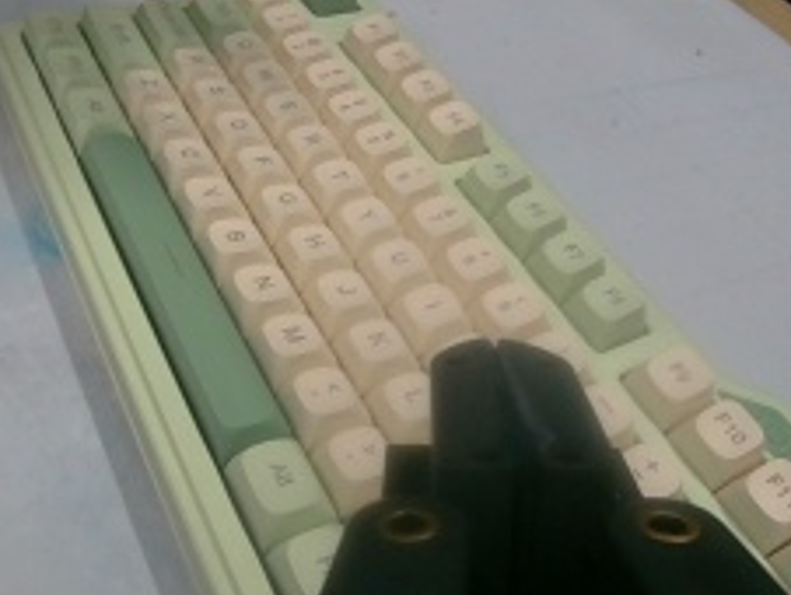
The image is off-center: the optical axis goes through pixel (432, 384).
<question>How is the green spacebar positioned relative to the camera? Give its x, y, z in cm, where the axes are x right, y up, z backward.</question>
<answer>[-5.0, 0.2, -17.9]</answer>
